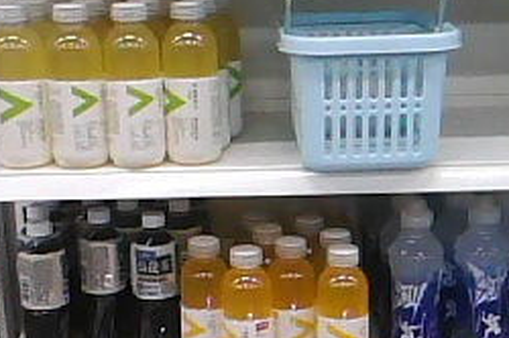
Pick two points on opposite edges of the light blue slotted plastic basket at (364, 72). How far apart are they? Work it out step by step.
Actual size ≈ 17.2 cm
Opposite edges: (289, 76), (447, 69)
Size in the image = √((447 - 289)² + (76 - 69)²) = 158 px
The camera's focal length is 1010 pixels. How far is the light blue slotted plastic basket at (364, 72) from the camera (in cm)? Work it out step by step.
Depth = focal length × actual size / size in the image = 1010 × 17.2 / 158 = 109.9 cm
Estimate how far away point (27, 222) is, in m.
1.269
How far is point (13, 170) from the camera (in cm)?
115.9
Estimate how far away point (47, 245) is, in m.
1.272
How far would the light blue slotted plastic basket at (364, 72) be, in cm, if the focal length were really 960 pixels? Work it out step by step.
Depth = focal length × actual size / size in the image = 960 × 17.2 / 158 = 104.5 cm
